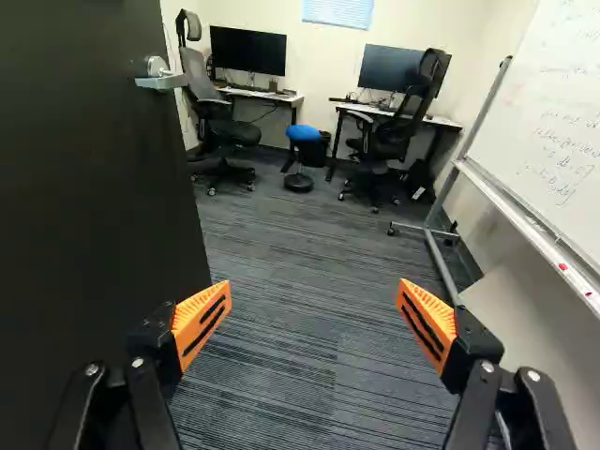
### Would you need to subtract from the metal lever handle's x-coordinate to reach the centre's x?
No.

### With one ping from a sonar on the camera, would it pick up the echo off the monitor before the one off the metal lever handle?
No.

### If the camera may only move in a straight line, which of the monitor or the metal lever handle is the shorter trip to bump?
The metal lever handle.

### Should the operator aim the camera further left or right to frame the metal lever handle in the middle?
Left.

